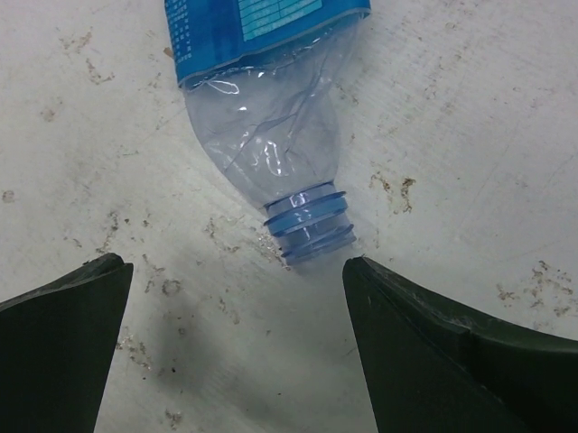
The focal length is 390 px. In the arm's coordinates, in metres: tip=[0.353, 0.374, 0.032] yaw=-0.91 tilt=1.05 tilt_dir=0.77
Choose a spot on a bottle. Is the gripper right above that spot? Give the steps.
Bottle: at (258, 103)
Where the gripper would land: (246, 266)
Error right in the picture ≈ 0.007 m
Error up in the picture ≈ 0.074 m
Picture right, in the arm's axes = (cos(yaw), sin(yaw)) = (cos(-0.91), sin(-0.91)) = (0.614, -0.790)
Picture up, in the arm's axes = (-sin(yaw), cos(yaw)) = (0.790, 0.614)
Move = error right · picture right + error up · picture up = 0.007 · (0.614, -0.790) + 0.074 · (0.790, 0.614) = (0.063, 0.040) m
New position = tip + move = (0.353, 0.374) + (0.063, 0.040) = (0.416, 0.414) m
Length of the move = √(0.063² + 0.040²) = 0.075 m
Lined up (within 0.02 m)? 0.075 ≥ 0.02, so no
